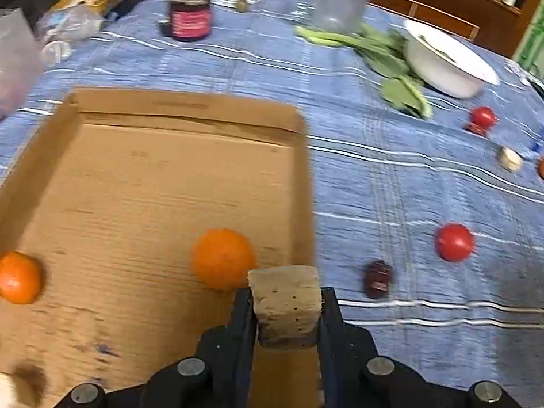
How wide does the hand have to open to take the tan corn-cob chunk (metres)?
0.020 m.
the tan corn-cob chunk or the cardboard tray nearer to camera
The tan corn-cob chunk.
